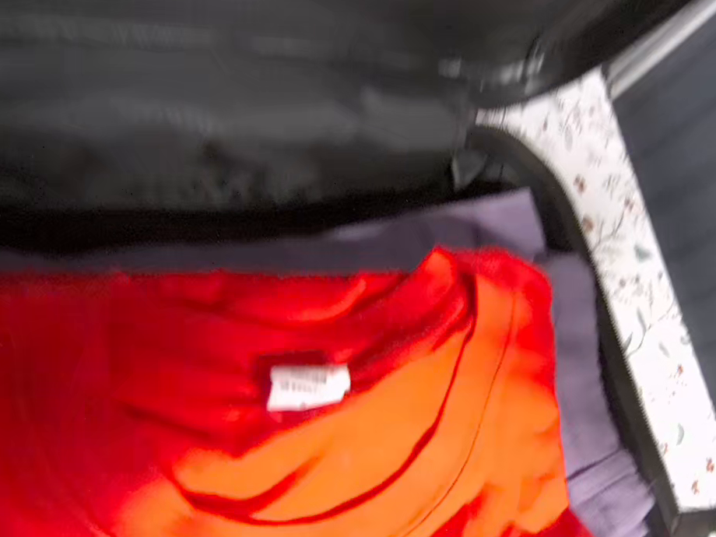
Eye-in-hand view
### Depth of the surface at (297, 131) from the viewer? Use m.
0.260 metres

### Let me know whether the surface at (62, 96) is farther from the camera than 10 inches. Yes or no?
No

